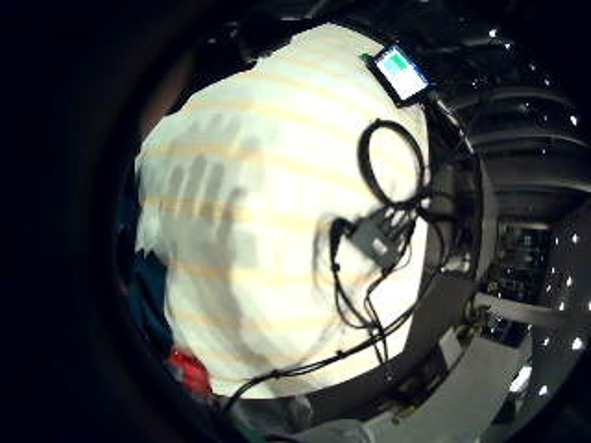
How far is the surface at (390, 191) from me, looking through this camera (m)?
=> 0.210 metres or so.
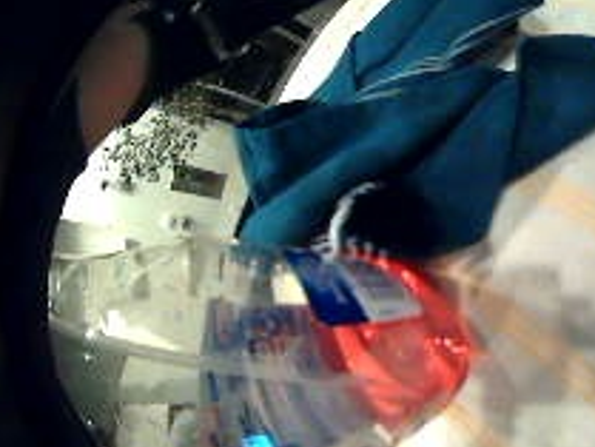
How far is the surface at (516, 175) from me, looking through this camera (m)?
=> 0.071 metres or so.
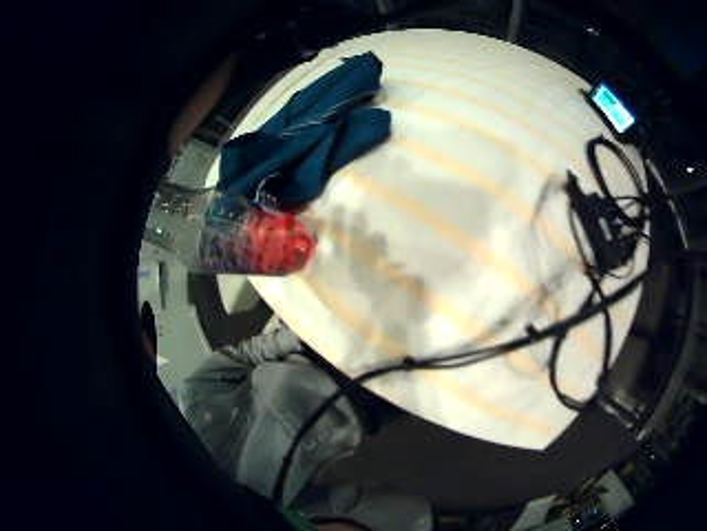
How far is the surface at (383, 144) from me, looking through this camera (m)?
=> 0.170 metres or so.
